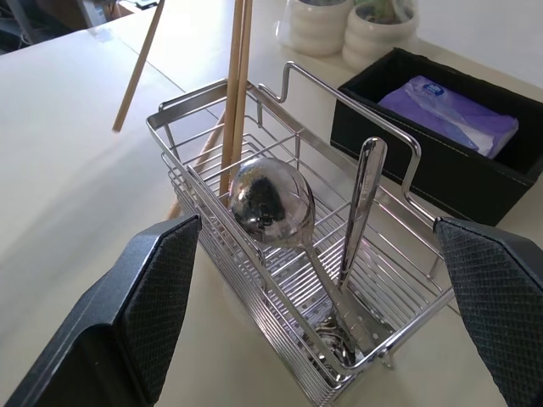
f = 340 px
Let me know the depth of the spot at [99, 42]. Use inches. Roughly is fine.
23 inches
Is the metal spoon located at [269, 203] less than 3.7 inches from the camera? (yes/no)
No
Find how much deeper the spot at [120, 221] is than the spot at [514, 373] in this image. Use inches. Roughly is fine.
11 inches
